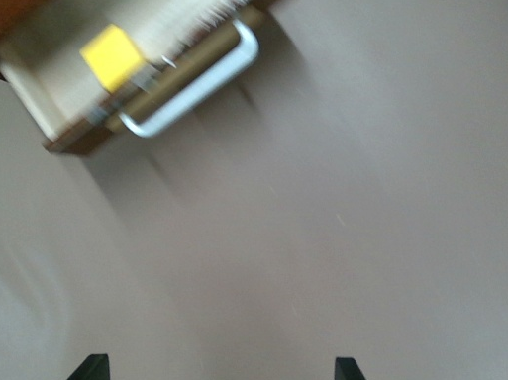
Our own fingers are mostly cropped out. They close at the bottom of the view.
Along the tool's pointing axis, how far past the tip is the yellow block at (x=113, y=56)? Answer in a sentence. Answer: To be level with the yellow block at (x=113, y=56), the gripper must still advance 26.6 centimetres.
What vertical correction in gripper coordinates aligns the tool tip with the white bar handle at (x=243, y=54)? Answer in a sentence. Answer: The gripper's vertical error to the white bar handle at (x=243, y=54), expressed in its own frame, is 21.3 centimetres up.
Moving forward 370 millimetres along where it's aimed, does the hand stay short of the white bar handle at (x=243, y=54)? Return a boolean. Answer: false
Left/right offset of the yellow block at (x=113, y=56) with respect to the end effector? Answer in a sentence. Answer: The off-center distance of the yellow block at (x=113, y=56) from the gripper centerline is 13.2 centimetres to the left.
